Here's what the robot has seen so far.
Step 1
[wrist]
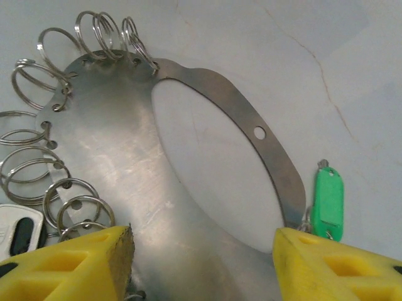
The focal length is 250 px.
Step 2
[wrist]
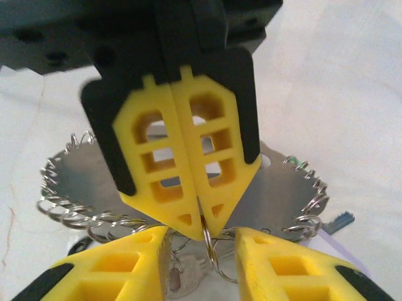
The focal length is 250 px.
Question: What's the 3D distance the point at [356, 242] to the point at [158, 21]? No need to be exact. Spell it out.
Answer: Seven inches.

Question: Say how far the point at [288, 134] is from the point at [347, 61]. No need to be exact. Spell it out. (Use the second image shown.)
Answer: Six inches.

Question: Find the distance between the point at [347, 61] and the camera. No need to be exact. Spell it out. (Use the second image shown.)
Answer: Eleven inches.

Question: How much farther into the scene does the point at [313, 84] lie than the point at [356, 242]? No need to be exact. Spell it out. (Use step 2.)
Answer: Four inches.

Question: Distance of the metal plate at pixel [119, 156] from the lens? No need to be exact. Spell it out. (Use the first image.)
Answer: Five inches.

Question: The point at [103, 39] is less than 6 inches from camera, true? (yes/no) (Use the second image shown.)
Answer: Yes.

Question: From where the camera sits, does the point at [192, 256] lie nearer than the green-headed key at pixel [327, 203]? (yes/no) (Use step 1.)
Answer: Yes.

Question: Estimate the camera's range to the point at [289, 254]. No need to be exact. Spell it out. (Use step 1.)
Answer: Three inches.

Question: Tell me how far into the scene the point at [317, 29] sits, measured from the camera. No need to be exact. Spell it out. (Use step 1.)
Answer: Eight inches.

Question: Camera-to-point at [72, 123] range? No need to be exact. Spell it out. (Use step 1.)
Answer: Five inches.

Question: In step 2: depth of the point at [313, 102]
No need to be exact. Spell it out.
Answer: Ten inches.

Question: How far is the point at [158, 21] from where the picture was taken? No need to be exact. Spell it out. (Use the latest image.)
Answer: Three inches.

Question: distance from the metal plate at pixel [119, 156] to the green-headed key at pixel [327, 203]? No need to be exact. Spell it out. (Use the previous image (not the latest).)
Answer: Five inches.

